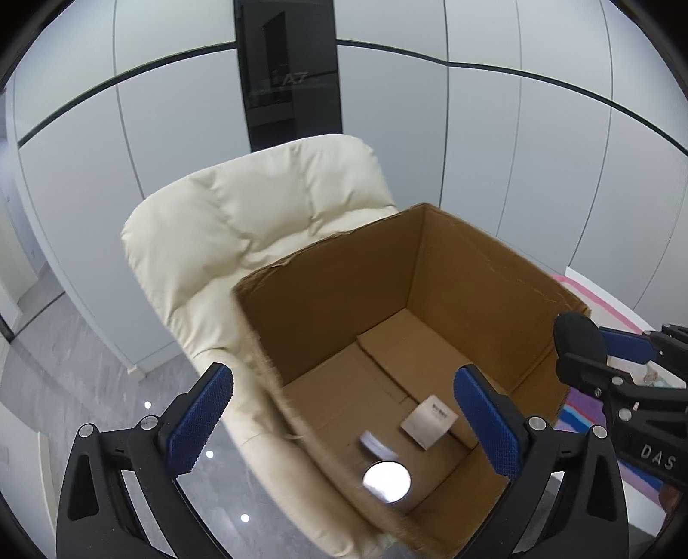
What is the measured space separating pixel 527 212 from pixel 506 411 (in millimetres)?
1431

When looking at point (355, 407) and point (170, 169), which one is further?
point (170, 169)

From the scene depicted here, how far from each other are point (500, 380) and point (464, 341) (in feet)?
0.312

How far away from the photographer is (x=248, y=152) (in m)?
0.734

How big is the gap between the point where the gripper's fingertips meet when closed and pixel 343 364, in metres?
0.289

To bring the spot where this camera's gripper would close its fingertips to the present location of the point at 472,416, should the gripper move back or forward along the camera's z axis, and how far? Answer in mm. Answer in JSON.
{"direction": "back", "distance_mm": 45}

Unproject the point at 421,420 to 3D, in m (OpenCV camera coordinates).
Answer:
(0.099, 0.163, 0.291)

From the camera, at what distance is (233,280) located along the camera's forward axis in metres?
0.392

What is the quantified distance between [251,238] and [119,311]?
0.705 metres

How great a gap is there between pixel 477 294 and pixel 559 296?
128 millimetres

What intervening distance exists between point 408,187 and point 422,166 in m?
0.155

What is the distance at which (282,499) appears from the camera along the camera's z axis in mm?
178

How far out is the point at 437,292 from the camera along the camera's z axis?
41.5 cm

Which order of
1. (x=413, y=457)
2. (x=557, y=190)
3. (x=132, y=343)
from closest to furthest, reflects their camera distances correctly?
(x=413, y=457), (x=132, y=343), (x=557, y=190)

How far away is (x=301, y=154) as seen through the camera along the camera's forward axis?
0.450 metres

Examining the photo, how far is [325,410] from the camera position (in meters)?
0.353

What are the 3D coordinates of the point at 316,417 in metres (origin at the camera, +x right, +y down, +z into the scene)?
(-0.037, 0.182, 0.345)

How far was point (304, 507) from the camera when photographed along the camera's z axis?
6.77 inches

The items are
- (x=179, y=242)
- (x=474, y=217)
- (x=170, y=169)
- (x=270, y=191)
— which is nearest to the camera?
(x=179, y=242)

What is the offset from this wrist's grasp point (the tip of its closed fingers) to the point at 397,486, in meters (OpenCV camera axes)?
(0.060, 0.176, 0.093)

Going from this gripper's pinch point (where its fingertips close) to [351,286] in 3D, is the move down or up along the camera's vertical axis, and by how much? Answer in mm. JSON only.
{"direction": "up", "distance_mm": 40}

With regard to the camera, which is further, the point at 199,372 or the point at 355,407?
the point at 355,407

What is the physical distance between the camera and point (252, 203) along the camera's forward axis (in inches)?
16.01

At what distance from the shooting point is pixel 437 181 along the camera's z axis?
1.419m

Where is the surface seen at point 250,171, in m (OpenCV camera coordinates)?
(-0.157, -0.203, 0.399)

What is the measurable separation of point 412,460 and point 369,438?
68mm

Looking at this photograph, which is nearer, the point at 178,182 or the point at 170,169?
the point at 178,182
